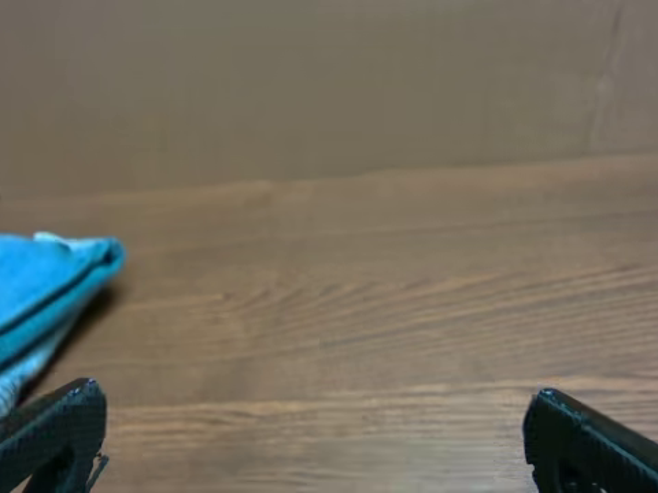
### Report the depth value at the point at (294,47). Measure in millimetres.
531 mm

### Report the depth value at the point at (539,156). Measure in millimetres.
623 mm

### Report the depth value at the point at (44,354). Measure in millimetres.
314 mm

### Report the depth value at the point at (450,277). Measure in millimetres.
400 mm

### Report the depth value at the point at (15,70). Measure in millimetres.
524 mm

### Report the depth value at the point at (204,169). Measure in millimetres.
603 mm

